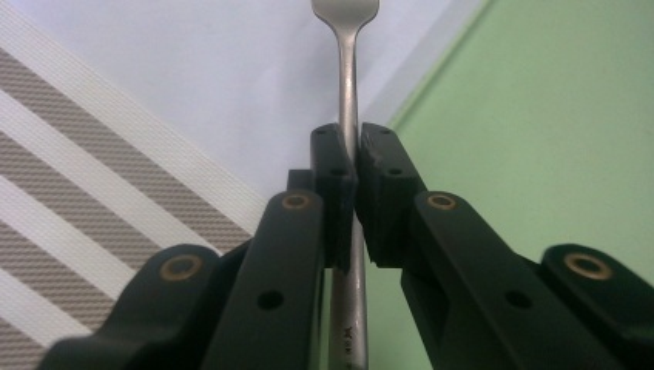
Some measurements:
1. Find the distance between pixel x=201, y=56 and pixel x=156, y=239. (Unit: millimeters)
My estimate is 76 mm.
2. Find the distance between pixel x=475, y=20 and pixel x=366, y=179. (Unit: millimeters)
My estimate is 123 mm.
3. Find the distance between pixel x=386, y=134 and pixel x=312, y=23. (Unit: millimeters)
My estimate is 78 mm.
4. Find the distance between pixel x=475, y=20 and the camera. (Unit: millimeters)
Pixel x=475, y=20 sits about 164 mm away.
5. Can you tell me whether pixel x=312, y=23 or pixel x=386, y=134 is closer to the camera?
Pixel x=386, y=134 is the nearer one.
6. I need to know which of pixel x=156, y=239 and pixel x=463, y=23 is farther from the camera.
The farther one is pixel x=463, y=23.
7. Give the depth of pixel x=366, y=179 relative to the camera. (Unit: millimeters)
94 mm, roughly.
8. From this vantage point, how far off is pixel x=201, y=56 (millimeters)?
139 mm from the camera.
